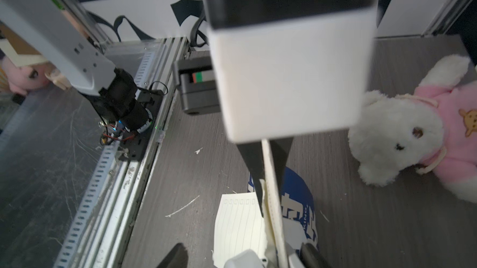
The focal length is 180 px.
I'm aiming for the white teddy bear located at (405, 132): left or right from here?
Right.
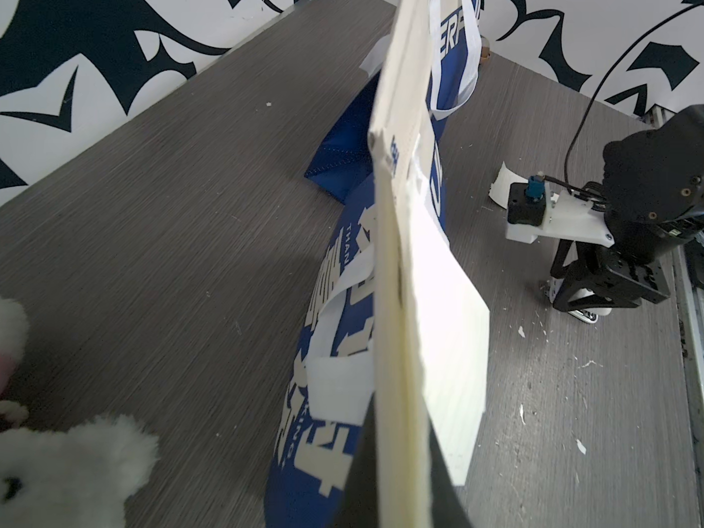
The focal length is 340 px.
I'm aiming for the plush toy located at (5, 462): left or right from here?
Left.
